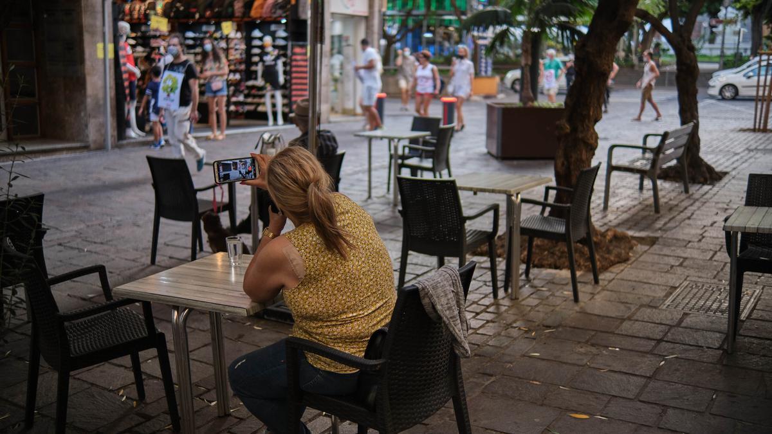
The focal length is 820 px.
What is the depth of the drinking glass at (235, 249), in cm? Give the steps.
Endpoints: (233, 236), (237, 266)
Physical size ≈ 14.1 cm
Size in the image = sqrt((237 - 233)^2 + (266 - 236)^2) = 30 px
Depth = focal length * physical size / size in the image = 820 * 14.1 / 30 = 385.4 cm
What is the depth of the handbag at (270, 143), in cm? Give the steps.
Endpoints: (254, 146), (286, 146)
Physical size ≈ 23.1 cm
Size in the image = 286 - 254 = 32 px
Depth = focal length * physical size / size in the image = 820 * 23.1 / 32 = 591.9 cm
